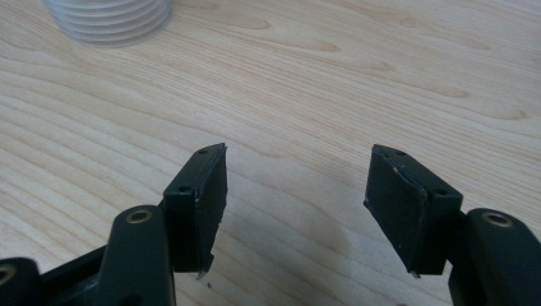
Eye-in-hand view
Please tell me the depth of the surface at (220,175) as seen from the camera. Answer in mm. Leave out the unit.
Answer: 89
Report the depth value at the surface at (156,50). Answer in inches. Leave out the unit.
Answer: 6.6
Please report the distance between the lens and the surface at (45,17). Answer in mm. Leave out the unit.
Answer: 177
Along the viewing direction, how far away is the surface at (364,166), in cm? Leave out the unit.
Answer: 13.6
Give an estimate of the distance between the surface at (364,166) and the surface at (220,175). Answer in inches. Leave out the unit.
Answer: 3.0
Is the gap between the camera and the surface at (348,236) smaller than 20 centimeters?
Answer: yes
